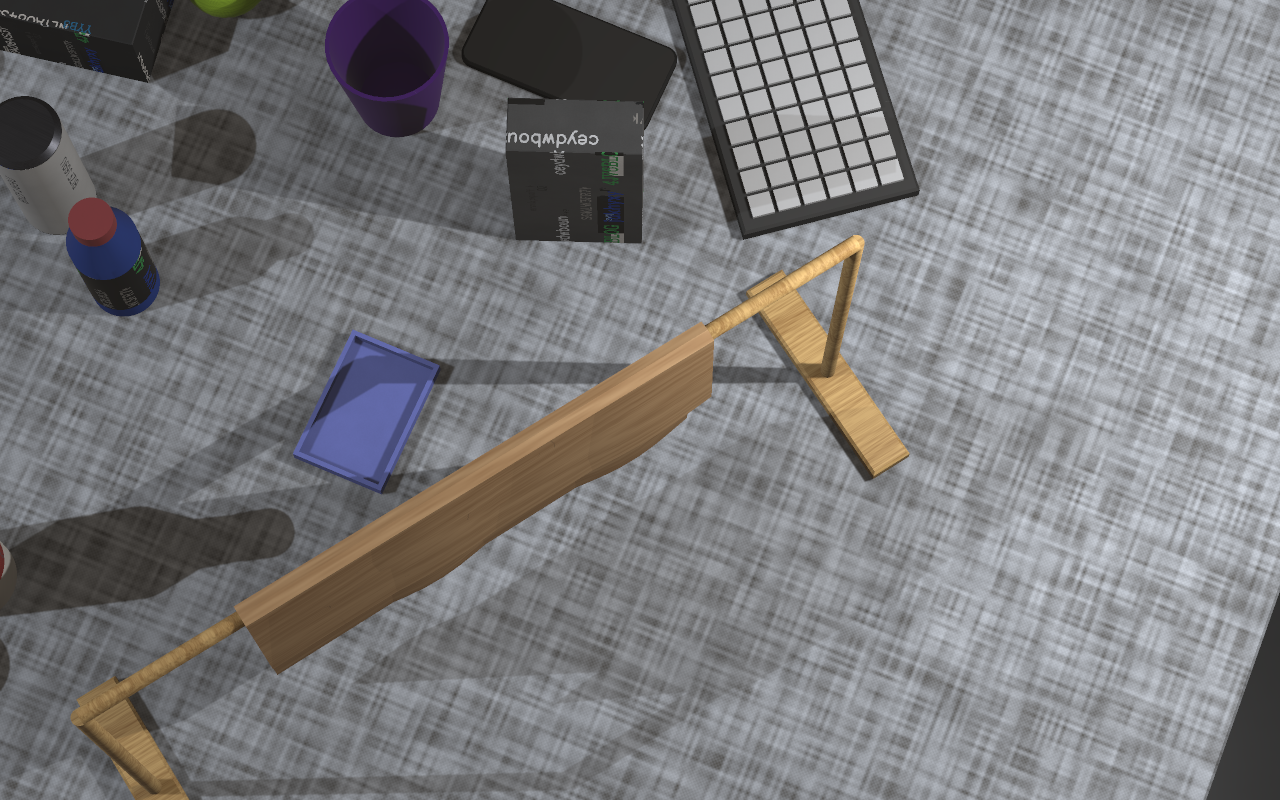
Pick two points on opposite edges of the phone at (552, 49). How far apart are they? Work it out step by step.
True size ~ 14.6 cm
Edge pixels: (477, 19), (661, 94)
Size in the image = sqrt((661 - 477)**2 + (94 - 19)**2) = 199 px
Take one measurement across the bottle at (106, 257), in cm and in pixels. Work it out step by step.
True size ~ 4.7 cm
Edge pixels: (79, 271), (142, 240)
Size in the image = sqrt((142 - 79)**2 + (271 - 240)**2) = 70 px
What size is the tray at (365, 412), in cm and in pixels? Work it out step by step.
True size ~ 9.9 cm
Edge pixels: (336, 475), (396, 348)
Size in the image = sqrt((396 - 336)**2 + (475 - 348)**2) = 140 px
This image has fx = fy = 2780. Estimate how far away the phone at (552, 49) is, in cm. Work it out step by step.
Depth = focal length * true size / size in the image = 2780 * 14.6 / 199 = 204.0 cm
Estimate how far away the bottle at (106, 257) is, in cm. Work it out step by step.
Depth = focal length * true size / size in the image = 2780 * 4.7 / 70 = 186.7 cm
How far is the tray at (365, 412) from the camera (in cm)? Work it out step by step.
Depth = focal length * true size / size in the image = 2780 * 9.9 / 140 = 196.6 cm
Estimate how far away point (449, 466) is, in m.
1.92
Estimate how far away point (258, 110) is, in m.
2.00
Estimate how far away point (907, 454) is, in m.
1.92
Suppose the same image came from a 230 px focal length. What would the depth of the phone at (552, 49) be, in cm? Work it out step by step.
Depth = focal length * true size / size in the image = 230 * 14.6 / 199 = 16.9 cm
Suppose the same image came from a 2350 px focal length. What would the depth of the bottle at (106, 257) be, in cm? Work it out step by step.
Depth = focal length * true size / size in the image = 2350 * 4.7 / 70 = 157.8 cm
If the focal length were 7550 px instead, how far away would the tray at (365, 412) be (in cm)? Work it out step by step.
Depth = focal length * true size / size in the image = 7550 * 9.9 / 140 = 533.9 cm
